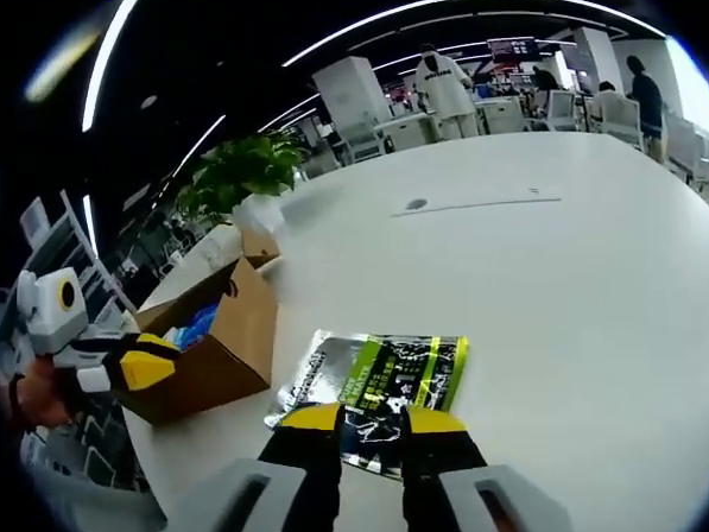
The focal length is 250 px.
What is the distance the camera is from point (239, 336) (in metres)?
0.225

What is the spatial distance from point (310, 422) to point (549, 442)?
14.4 centimetres

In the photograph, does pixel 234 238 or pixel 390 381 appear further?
pixel 234 238

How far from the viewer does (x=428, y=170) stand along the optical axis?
0.587 meters

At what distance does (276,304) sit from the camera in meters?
0.344

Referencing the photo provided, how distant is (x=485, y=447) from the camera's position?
0.362 feet

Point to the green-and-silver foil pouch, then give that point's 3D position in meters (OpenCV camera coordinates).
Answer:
[383,380], at (0.022, 0.091, 0.185)

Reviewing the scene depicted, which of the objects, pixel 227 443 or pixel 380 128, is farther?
pixel 380 128

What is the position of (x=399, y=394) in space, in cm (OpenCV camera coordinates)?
(3.3, 9.6, 16.8)

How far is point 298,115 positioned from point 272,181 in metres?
5.833

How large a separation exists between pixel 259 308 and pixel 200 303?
0.128 metres

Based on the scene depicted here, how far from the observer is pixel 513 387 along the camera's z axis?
0.437ft

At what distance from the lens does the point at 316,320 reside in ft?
0.948

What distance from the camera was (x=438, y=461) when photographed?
0.184 ft

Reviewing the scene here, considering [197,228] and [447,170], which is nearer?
[447,170]

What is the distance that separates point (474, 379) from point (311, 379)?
0.469 ft

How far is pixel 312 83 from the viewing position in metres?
4.630

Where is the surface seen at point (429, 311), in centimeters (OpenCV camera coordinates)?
(7.1, 4.3, 22.7)
